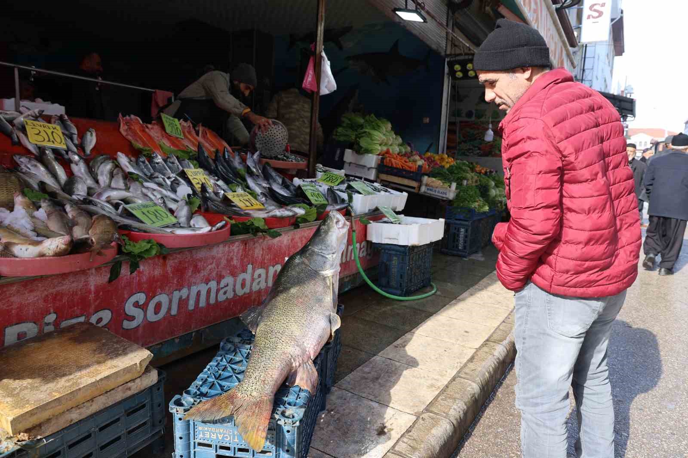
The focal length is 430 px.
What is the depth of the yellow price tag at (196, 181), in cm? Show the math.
Edge pixels: (184, 169), (213, 190)
Real size ≈ 34.6 cm
Apparent size = √((213 - 184)² + (190 - 169)²) = 36 px
Distance = focal length · real size / apparent size = 430 · 34.6 / 36 = 413.3 cm
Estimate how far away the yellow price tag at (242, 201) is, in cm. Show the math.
Edge pixels: (225, 194), (264, 208)
Real size ≈ 38.9 cm
Apparent size = √((264 - 225)² + (208 - 194)²) = 41 px
Distance = focal length · real size / apparent size = 430 · 38.9 / 41 = 408.0 cm
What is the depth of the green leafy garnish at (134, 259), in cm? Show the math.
Edge pixels: (108, 282), (166, 247)
Real size ≈ 42.0 cm
Apparent size = √((166 - 108)² + (282 - 247)²) = 68 px
Distance = focal length · real size / apparent size = 430 · 42.0 / 68 = 265.6 cm
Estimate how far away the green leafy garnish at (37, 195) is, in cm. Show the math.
Edge pixels: (23, 189), (47, 197)
Real size ≈ 16.7 cm
Apparent size = √((47 - 23)² + (197 - 189)²) = 25 px
Distance = focal length · real size / apparent size = 430 · 16.7 / 25 = 287.2 cm
